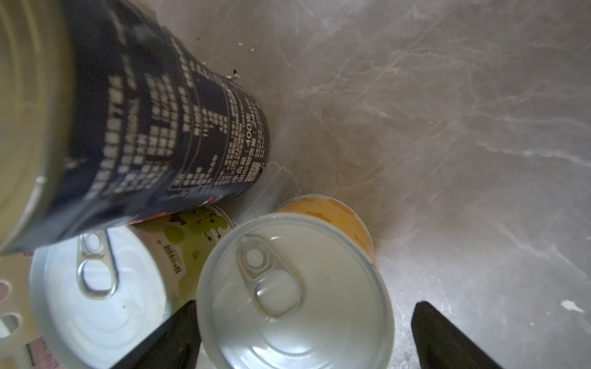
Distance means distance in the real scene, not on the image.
The distance of point (537, 309) from point (303, 97) is about 175 mm.
The distance of point (331, 75) from point (368, 174) is about 61 mm.
The distance of point (483, 233) from point (248, 32) is about 181 mm.
Point (248, 32) lies at roughly 145 mm from the camera.
Point (331, 75) lies at roughly 135 mm from the camera.
The range from the camera to point (368, 174) is 132 mm.
